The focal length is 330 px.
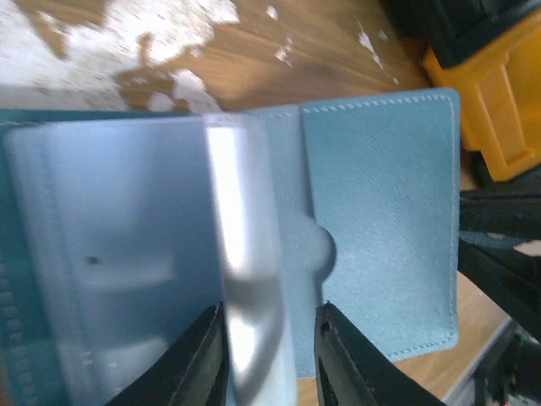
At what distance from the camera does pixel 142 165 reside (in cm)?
8.0

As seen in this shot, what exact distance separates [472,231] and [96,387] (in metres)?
0.142

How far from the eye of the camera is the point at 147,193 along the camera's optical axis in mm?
82

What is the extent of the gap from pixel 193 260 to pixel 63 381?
0.044 m

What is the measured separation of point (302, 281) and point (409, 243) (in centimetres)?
4.3

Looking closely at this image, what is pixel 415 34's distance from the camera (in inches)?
7.54

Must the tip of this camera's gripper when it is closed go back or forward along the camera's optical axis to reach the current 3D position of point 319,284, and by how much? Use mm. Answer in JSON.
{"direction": "forward", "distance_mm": 23}

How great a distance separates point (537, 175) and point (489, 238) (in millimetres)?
148

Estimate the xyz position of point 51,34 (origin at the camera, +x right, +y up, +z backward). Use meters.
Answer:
(-0.054, 0.043, -0.082)

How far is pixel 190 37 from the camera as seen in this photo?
107 mm

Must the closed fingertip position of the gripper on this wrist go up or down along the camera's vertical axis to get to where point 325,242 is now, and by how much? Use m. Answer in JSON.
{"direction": "up", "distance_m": 0.022}

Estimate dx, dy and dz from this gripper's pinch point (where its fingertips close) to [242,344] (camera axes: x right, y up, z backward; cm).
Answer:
(-0.8, -0.2, 0.8)

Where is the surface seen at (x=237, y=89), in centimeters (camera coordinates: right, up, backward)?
(-1.2, 4.3, -12.1)

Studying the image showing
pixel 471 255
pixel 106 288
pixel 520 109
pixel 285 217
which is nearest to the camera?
pixel 106 288

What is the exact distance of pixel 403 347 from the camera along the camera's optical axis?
0.425 feet

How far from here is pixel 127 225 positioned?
3.19 inches

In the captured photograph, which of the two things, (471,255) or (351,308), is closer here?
(351,308)

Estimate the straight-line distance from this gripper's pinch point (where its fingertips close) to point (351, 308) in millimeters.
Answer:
40

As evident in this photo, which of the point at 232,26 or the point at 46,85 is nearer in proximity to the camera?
the point at 46,85

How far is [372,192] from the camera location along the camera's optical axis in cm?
11.6

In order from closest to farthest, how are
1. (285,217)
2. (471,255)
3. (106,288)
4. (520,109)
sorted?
(106,288)
(285,217)
(471,255)
(520,109)

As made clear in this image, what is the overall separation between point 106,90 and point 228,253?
2.23 inches

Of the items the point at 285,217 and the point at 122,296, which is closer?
the point at 122,296

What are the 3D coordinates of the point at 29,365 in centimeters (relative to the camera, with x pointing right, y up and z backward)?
(-5.8, -3.9, -8.0)

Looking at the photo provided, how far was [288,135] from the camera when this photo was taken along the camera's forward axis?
106mm

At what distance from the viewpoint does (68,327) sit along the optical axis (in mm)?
81

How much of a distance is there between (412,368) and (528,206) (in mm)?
153
